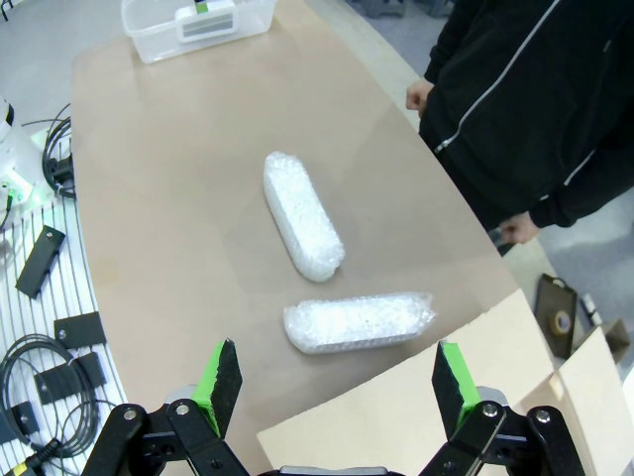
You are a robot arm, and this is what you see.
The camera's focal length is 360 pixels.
From the camera's point of view, how much farther is the surface at (571, 278) than the surface at (277, 202) (cm)? Leave out the unit. 111.2
Give the depth of the surface at (253, 61) relative to the camera. Report lengths in cm. Leave out the unit. 65.2
Which is nearer to the camera, would you say: the surface at (194, 247) or the surface at (80, 34)? surface at (194, 247)
Which one is more distant from the lens: the surface at (76, 384) or the surface at (446, 136)? surface at (446, 136)
